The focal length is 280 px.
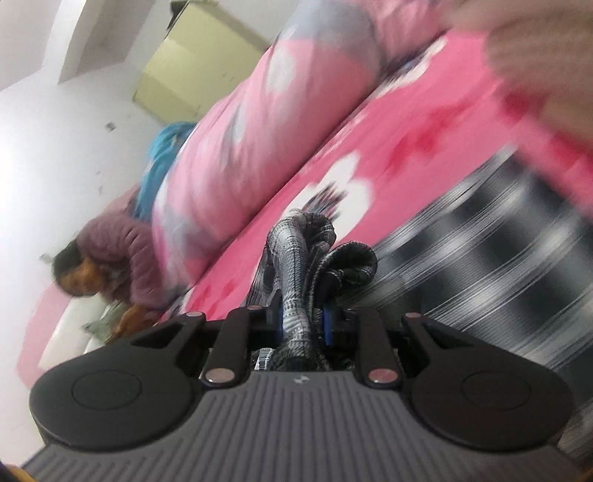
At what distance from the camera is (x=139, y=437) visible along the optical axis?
3.5cm

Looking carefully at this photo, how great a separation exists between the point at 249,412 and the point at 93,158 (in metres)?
2.295

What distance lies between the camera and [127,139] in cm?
186.8

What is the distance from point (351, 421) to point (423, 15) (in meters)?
0.644

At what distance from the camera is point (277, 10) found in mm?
1596

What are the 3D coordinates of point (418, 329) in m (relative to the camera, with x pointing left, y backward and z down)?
(-0.037, -0.080, 0.029)

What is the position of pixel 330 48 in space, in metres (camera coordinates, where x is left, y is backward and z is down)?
(-0.056, -0.456, -0.374)

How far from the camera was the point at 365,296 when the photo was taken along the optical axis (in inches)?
8.31

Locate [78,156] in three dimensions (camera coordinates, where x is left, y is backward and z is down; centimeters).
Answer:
(167.1, -151.0, -60.6)

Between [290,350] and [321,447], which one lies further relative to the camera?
[290,350]

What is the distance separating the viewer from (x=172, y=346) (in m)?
0.068

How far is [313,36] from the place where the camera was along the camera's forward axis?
1.481ft

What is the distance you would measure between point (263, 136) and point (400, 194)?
0.363m

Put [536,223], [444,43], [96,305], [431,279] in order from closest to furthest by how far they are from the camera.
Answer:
[536,223]
[431,279]
[444,43]
[96,305]

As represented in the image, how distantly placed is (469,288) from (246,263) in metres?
0.414

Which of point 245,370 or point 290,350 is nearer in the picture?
point 245,370

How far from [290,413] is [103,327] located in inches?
53.66

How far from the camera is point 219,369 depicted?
62mm

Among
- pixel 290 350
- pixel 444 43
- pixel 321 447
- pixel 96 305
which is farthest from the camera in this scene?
pixel 96 305

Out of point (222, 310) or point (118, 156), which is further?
point (118, 156)

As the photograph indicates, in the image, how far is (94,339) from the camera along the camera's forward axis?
976 mm

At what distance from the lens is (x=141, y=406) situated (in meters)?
0.044

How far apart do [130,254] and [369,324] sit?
2.767 feet
